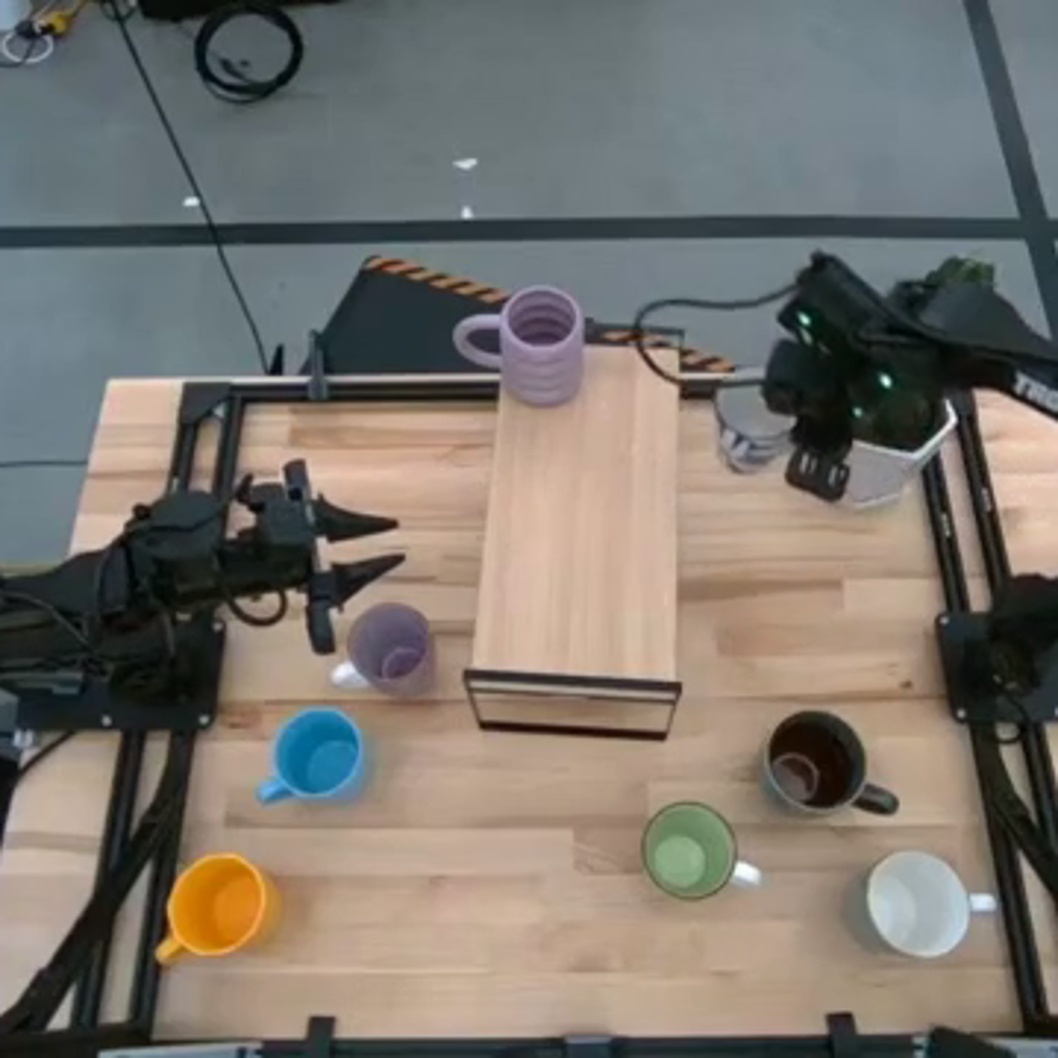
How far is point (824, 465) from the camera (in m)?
0.845
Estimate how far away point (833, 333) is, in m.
0.771
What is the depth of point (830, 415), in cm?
85.1
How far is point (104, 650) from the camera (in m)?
0.878
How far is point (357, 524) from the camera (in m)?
0.889
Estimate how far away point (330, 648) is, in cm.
84.1
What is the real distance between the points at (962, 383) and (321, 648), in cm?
57.8
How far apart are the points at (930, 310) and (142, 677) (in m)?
0.782
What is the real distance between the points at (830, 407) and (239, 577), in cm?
55.1
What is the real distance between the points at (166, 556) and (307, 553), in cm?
13.8
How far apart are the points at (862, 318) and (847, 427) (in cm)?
12.7
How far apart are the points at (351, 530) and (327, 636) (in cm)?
12.4
